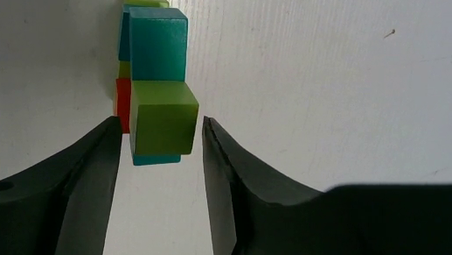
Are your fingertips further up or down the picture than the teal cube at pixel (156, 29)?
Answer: Down
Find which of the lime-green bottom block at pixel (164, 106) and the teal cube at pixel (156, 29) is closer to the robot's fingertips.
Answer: The lime-green bottom block
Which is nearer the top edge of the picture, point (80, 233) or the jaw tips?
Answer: The jaw tips
